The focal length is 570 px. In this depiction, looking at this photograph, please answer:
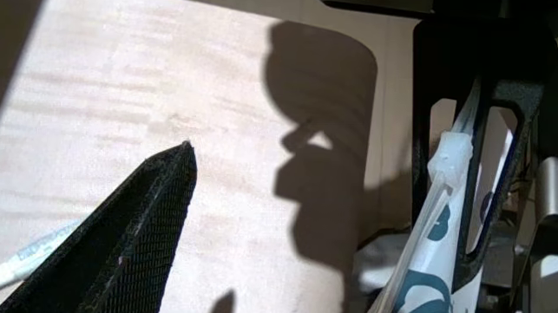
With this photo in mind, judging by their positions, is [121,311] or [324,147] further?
[324,147]

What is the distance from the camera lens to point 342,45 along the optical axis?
36.9 cm

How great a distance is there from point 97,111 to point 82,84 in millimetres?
19

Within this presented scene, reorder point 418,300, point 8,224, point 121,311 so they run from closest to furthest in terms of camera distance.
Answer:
1. point 121,311
2. point 418,300
3. point 8,224

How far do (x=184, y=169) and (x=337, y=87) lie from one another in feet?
0.816

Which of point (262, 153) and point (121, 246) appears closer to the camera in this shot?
point (121, 246)

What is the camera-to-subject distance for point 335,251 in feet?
1.044

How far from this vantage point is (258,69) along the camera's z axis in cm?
35.7

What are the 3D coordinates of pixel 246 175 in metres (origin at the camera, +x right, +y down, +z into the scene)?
(-0.018, 0.011, 0.330)

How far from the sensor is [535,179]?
0.447 m

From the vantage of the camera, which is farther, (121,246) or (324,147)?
(324,147)

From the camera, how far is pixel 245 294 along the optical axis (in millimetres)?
305

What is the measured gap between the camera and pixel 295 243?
317mm

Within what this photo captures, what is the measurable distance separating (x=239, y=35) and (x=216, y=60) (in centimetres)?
2.3

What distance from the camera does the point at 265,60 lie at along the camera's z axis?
0.360 metres

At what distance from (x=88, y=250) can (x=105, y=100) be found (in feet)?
0.861

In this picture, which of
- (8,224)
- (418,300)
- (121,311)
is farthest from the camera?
(8,224)

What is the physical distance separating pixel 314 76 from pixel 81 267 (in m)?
0.280

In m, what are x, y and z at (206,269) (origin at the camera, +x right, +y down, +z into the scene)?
(-0.037, 0.061, 0.309)

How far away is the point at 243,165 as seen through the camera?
1.092ft

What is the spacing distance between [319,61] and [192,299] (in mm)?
164

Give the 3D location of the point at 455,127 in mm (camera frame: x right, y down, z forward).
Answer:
(44, -7, 137)

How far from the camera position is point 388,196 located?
1.132 metres
